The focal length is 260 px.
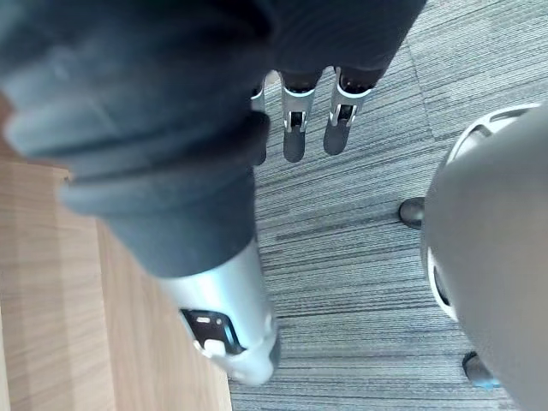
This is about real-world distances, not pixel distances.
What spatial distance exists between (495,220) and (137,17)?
0.158 m

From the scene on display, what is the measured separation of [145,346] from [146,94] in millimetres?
825

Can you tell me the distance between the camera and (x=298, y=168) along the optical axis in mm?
626

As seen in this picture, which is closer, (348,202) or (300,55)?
(300,55)

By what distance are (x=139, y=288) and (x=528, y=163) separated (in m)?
0.797

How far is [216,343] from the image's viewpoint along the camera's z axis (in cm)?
8.6

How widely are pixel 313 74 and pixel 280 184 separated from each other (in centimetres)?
53.1

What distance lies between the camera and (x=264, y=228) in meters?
0.661

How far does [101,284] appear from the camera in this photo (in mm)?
775

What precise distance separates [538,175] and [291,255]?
53.6cm

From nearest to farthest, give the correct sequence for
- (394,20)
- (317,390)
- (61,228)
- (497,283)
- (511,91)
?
(394,20), (497,283), (511,91), (317,390), (61,228)

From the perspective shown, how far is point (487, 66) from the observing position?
0.480 meters

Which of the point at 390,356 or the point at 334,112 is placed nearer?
the point at 334,112

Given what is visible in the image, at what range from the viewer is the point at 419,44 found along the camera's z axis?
527 mm

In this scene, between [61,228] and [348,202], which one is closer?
[348,202]

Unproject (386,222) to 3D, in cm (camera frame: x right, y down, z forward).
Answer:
(25.6, 1.4, 54.4)

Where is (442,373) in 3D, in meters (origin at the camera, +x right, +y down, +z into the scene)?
(0.345, 0.308, 0.499)

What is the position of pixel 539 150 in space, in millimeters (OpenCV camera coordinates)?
(119, -29, 110)

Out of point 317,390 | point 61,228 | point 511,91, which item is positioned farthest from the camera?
point 61,228

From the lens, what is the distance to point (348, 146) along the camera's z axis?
578mm

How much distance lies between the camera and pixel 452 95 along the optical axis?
502 mm

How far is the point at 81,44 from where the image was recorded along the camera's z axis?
3.5 centimetres

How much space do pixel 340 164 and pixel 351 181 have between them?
45 millimetres
